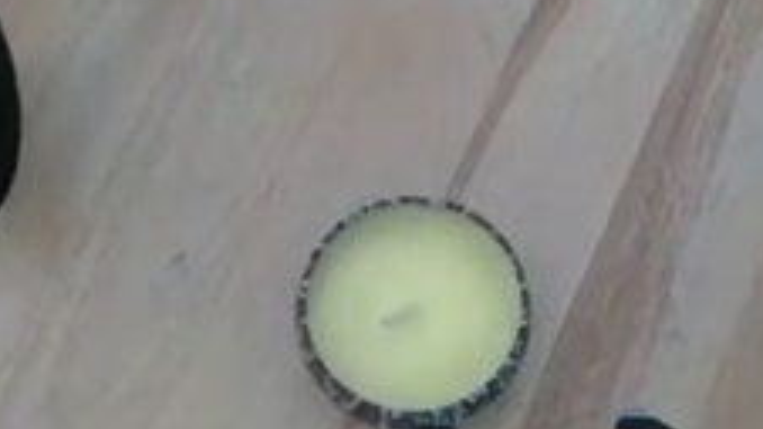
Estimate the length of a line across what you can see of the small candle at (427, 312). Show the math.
True span ~ 6.0 cm
Endpoints: (298, 312), (528, 312)
Apparent span = 528 - 298 = 230 px
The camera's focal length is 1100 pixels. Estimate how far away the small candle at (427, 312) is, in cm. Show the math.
Distance from the camera = focal length * true span / apparent span = 1100 * 6.0 / 230 = 28.7 cm
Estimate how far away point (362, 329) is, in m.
0.286
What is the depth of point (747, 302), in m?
0.322
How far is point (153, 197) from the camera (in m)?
0.326
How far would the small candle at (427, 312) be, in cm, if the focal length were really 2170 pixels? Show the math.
Distance from the camera = focal length * true span / apparent span = 2170 * 6.0 / 230 = 56.6 cm
